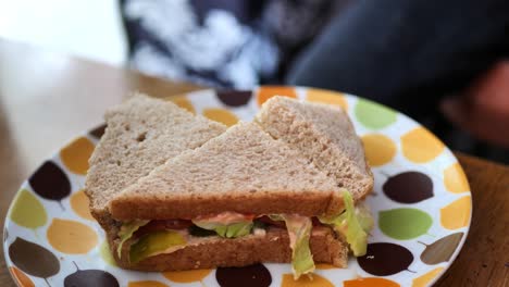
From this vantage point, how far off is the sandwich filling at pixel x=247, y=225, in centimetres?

45.6 centimetres.

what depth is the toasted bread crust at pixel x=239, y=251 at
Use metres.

0.457 metres.

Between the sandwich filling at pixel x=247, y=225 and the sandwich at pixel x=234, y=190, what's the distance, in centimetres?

2.1 centimetres.

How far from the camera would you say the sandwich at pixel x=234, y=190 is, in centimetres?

44.5 centimetres.

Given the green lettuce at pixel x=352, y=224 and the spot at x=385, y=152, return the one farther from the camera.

The spot at x=385, y=152.

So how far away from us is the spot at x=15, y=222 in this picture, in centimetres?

46.7 centimetres.

